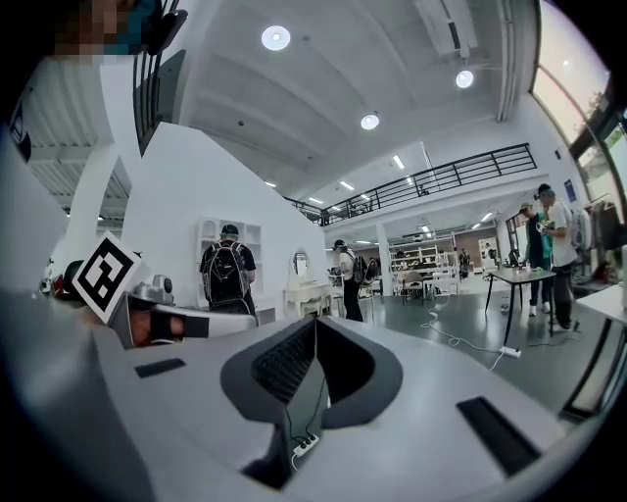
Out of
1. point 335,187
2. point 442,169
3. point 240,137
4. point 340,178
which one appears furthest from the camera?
point 335,187

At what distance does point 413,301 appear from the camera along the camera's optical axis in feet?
11.22

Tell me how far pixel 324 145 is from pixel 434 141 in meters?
4.36

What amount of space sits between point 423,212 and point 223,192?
4.96 m

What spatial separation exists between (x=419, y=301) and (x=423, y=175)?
422.0cm

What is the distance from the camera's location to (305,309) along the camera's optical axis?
301.6cm

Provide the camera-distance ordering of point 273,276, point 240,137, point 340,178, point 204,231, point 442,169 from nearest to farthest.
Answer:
point 204,231, point 273,276, point 442,169, point 240,137, point 340,178

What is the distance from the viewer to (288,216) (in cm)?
323.9

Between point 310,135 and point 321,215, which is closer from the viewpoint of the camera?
point 310,135

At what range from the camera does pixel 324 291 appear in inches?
125.66

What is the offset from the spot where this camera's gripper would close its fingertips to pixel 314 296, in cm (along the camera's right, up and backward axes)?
(-2.0, -96.1, -280.7)

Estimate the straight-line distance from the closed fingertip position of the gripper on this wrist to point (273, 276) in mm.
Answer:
2789

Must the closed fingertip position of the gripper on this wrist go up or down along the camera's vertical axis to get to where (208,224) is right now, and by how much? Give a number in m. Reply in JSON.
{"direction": "up", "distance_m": 0.388}

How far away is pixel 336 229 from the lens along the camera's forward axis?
607.0 cm

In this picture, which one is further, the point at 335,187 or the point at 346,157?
the point at 335,187

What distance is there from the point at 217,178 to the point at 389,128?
572.1 cm

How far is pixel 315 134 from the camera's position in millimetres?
5068

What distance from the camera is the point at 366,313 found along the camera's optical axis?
324.1 cm

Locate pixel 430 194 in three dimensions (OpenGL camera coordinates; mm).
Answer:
(3258, 1489, -3469)

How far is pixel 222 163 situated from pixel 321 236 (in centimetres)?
288.1

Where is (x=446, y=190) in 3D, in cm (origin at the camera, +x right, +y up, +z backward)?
(357.4, 154.5, -314.1)

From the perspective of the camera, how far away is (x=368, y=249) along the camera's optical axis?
31.057 feet

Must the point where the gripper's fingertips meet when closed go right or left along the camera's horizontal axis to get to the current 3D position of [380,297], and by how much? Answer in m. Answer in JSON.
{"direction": "right", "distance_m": 2.133}

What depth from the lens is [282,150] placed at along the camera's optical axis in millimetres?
5778

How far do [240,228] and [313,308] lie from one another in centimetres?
212.5

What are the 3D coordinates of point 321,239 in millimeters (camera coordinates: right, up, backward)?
(151, 194, -4012)

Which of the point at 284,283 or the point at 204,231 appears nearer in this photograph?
the point at 204,231
